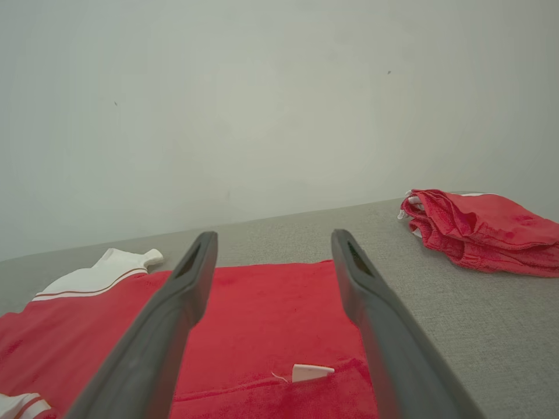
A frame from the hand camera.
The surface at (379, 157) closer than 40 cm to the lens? No.
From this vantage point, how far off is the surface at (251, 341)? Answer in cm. Approximately 25.4 cm.
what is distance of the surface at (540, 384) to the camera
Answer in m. Approximately 0.187 m.
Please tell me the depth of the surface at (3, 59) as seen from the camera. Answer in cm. Approximately 58.2 cm.
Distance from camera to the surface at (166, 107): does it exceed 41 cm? Yes.
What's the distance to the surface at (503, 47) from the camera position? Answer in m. Approximately 0.528 m.
